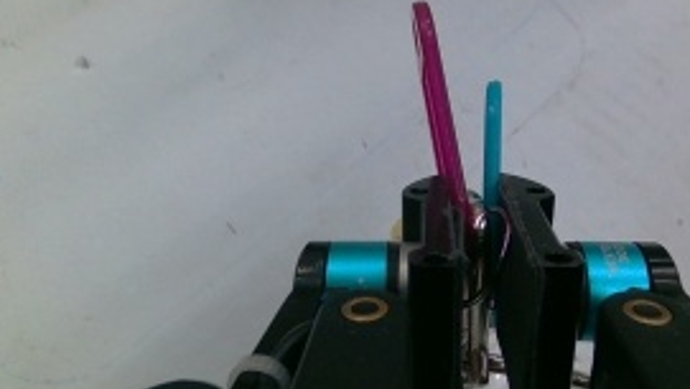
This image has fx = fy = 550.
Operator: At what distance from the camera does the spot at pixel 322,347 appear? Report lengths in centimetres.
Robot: 6.5
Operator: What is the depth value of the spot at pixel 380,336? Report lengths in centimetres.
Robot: 6.6
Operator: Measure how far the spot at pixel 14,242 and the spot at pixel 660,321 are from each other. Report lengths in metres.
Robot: 0.230
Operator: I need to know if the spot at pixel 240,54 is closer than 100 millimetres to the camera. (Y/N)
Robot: N.
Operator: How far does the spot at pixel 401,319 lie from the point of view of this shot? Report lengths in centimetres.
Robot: 6.9
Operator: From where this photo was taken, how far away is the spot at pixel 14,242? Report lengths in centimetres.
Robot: 22.6
